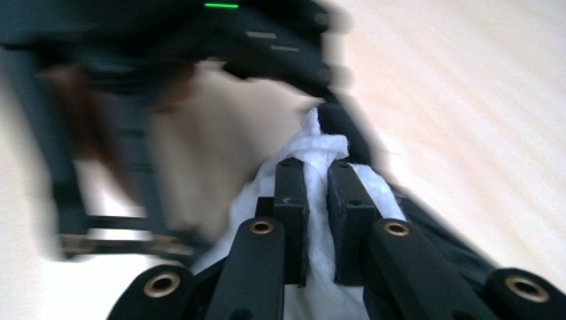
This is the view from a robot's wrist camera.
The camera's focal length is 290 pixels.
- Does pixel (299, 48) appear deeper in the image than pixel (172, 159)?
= no
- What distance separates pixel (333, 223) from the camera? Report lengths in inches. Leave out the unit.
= 3.7
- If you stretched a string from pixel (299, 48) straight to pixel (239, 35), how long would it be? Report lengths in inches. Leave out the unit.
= 0.8
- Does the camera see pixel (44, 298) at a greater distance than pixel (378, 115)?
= no
